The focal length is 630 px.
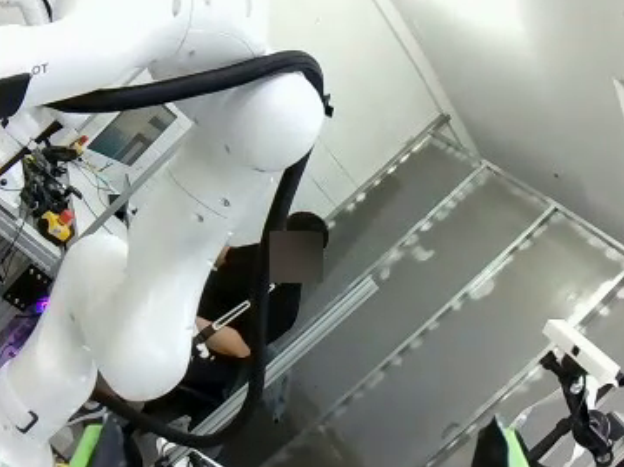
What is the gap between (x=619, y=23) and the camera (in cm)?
197.5

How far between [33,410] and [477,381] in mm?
2420

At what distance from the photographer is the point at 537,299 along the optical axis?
9.562 ft

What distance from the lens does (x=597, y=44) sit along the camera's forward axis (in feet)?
7.145

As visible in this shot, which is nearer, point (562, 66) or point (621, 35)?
point (621, 35)

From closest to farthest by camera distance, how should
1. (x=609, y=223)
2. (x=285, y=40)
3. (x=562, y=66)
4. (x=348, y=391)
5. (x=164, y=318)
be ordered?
1. (x=164, y=318)
2. (x=562, y=66)
3. (x=609, y=223)
4. (x=348, y=391)
5. (x=285, y=40)

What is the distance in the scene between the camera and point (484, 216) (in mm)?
3451

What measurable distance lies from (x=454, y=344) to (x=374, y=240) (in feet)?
3.255

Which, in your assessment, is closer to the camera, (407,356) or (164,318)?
(164,318)

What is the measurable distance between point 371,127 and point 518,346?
1.744m

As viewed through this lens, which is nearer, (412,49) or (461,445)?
(461,445)

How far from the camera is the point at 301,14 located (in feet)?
11.252

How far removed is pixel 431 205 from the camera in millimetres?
3719

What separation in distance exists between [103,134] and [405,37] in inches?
75.36

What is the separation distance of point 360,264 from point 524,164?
1.124 meters

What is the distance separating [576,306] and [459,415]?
74.6 centimetres

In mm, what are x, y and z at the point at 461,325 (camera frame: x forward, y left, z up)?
(3062, -747, -449)

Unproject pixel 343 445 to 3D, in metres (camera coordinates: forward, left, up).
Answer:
(2.974, -0.163, -1.035)

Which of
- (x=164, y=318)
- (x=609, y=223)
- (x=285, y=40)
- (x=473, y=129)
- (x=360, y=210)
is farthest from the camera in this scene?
(x=360, y=210)

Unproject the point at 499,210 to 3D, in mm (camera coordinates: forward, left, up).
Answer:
(3405, -1041, 135)

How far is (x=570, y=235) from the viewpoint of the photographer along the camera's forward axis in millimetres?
3030

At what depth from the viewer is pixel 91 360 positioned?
0.745 meters

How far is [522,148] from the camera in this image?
3311 mm
